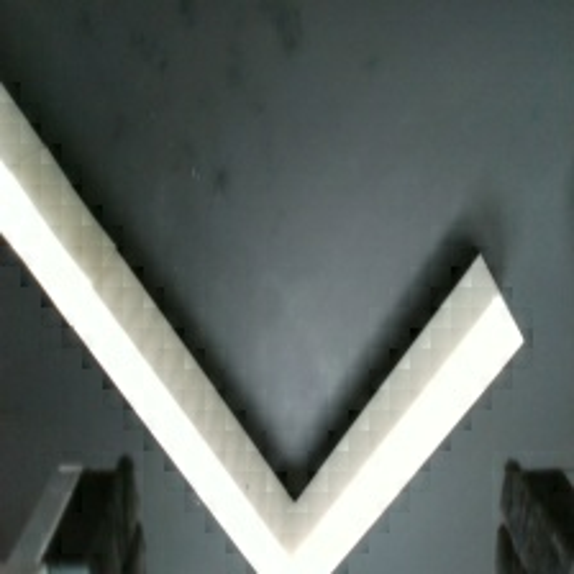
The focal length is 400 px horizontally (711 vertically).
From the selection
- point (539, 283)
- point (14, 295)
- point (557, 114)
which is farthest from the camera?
point (14, 295)

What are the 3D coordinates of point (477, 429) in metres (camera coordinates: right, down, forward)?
(0.117, 0.052, 0.255)

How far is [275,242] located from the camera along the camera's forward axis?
23.8 centimetres

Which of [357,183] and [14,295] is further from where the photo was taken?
[14,295]

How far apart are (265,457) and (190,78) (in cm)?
14.5

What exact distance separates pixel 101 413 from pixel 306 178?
6.69 inches

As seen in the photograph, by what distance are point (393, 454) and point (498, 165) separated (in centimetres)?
10.5

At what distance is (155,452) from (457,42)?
0.237 meters

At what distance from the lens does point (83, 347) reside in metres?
0.267

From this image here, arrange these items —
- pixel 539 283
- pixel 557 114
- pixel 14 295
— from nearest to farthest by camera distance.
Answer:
pixel 557 114, pixel 539 283, pixel 14 295

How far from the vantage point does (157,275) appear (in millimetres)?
250

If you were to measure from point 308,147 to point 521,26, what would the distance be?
4.33 inches

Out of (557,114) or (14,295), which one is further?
(14,295)

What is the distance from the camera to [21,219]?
0.214 m

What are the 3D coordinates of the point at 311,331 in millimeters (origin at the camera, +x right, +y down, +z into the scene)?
(13, 17, 249)

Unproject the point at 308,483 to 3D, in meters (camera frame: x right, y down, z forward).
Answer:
(0.012, 0.077, 0.276)

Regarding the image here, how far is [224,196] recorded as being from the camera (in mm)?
234

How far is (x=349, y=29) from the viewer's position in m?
0.207

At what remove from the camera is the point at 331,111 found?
8.54 inches

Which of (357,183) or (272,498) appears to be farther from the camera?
(272,498)

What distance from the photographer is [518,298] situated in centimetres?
23.2

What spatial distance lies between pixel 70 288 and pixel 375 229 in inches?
6.67

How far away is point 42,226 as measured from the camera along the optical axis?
21.4 cm
